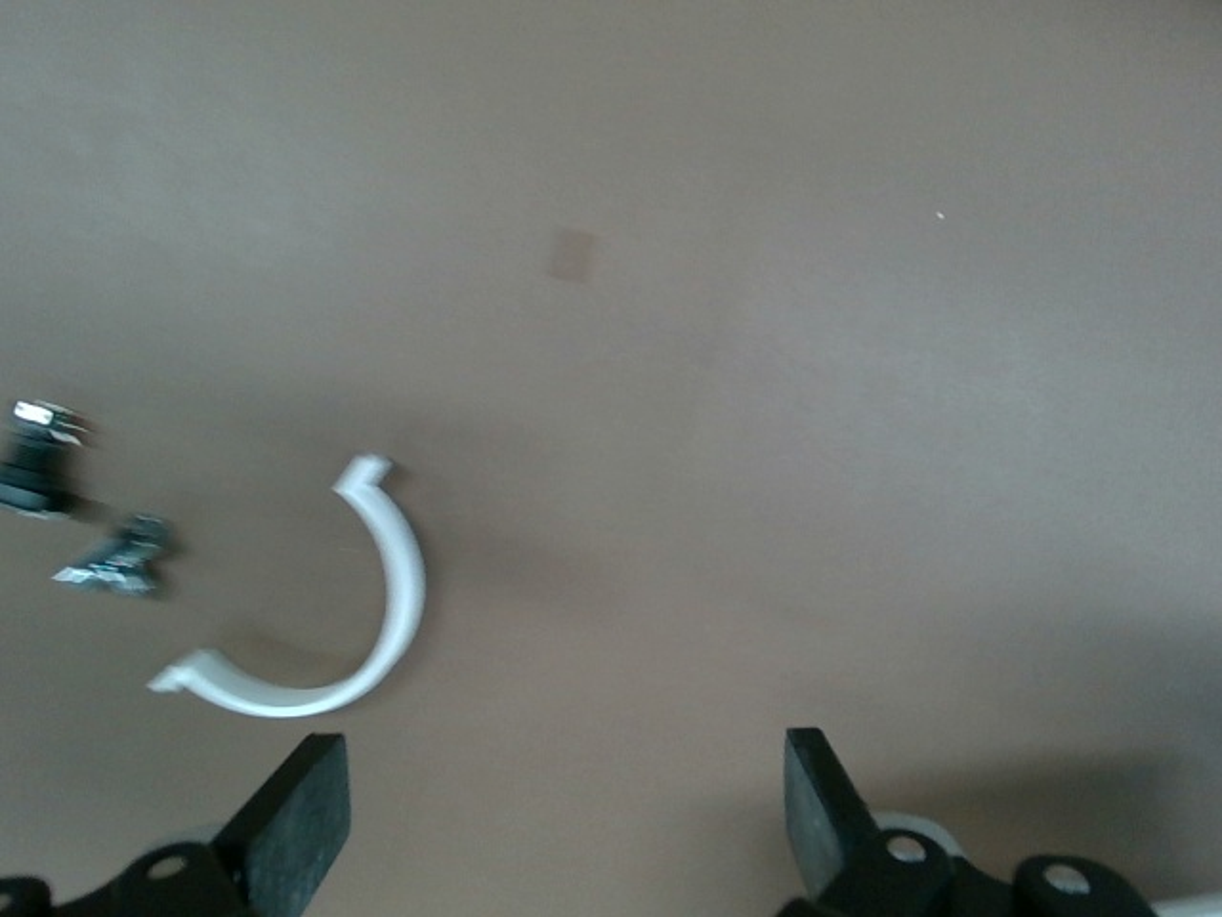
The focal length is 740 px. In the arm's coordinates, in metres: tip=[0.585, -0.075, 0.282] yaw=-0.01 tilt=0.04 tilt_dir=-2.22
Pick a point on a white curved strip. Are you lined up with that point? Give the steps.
White curved strip: pixel (205, 673)
Going straight down, the gripper lands at: (612, 511)
Gap right in the picture ≈ -0.253 m
Gap up in the picture ≈ -0.095 m
Picture right, in the arm's axes = (cos(yaw), sin(yaw)) = (cos(-0.01), sin(-0.01)) = (1.000, -0.010)
Picture up, in the arm's axes = (-sin(yaw), cos(yaw)) = (0.010, 1.000)
Move = gap right · picture right + gap up · picture up = -0.253 · (1.000, -0.010) + (-0.095) · (0.010, 1.000) = (-0.254, -0.092) m
New position = tip + move = (0.585, -0.075) + (-0.254, -0.092) = (0.331, -0.167) m
Distance to move = √((-0.254)² + (-0.092)²) = 0.270 m
Lined up (within 0.02 m)? 0.270 ≥ 0.02, so no
